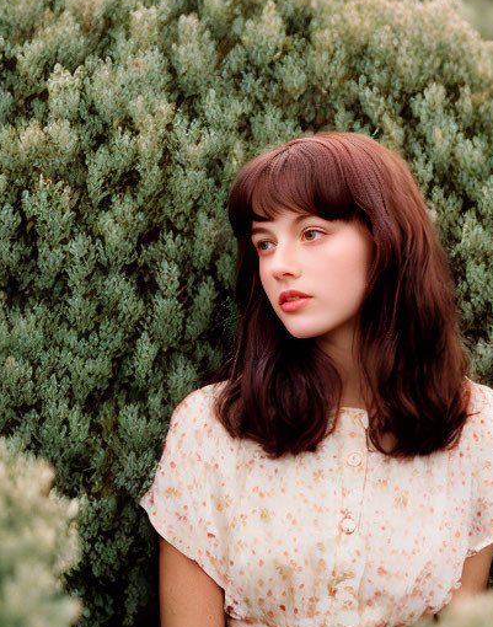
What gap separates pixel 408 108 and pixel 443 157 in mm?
240

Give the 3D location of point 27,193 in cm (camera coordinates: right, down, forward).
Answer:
(-62, -34, 252)

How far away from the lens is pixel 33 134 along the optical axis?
253 cm

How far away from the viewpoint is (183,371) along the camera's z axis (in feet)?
8.68

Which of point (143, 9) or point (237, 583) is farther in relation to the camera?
point (143, 9)

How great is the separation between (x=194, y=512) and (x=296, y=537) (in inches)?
10.5

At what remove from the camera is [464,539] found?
7.35 feet

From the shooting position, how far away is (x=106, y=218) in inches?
101

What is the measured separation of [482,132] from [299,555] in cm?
150

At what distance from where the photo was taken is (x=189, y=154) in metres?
2.62

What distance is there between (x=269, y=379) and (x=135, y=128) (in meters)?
0.92

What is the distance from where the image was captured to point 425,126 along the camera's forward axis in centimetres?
278

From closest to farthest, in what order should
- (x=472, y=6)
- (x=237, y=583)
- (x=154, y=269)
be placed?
1. (x=237, y=583)
2. (x=154, y=269)
3. (x=472, y=6)

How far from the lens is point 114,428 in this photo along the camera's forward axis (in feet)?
8.62

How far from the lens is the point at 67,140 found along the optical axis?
254 centimetres

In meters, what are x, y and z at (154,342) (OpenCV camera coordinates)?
(-0.27, 0.08, 2.61)

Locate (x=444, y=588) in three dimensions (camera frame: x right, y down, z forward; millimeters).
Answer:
(491, 679, 2211)

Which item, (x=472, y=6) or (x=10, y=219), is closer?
(x=10, y=219)

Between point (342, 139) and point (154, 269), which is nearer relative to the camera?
point (342, 139)

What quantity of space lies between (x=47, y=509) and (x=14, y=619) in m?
0.25

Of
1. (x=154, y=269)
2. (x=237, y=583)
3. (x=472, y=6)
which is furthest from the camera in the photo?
(x=472, y=6)

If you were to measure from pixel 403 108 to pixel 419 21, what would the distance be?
296mm

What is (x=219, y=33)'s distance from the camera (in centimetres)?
286
